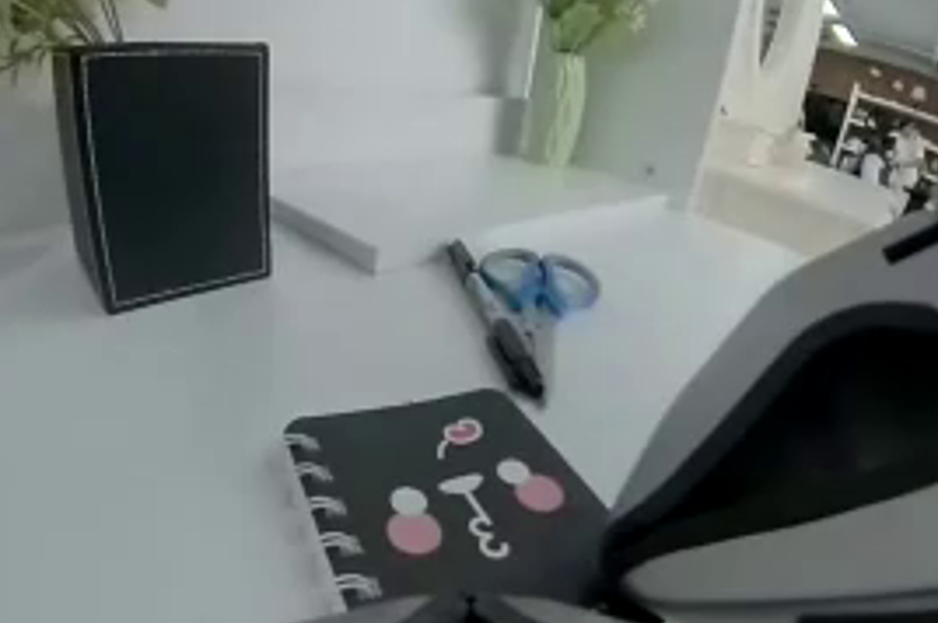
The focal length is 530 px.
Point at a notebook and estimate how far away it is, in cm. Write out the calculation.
Pixel: (439, 495)
Opposite edges: (303, 498), (594, 494)
Size in the image = sqrt((594 - 303)^2 + (498 - 494)^2) = 291 px
True size ≈ 8.5 cm
Distance from the camera = focal length * true size / size in the image = 530 * 8.5 / 291 = 15.5 cm
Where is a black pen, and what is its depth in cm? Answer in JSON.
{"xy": [509, 337], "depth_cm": 23.2}
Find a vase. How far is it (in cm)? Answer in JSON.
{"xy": [166, 127], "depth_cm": 20.1}
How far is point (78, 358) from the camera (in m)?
0.190
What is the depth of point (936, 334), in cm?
8.8
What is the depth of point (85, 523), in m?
0.127
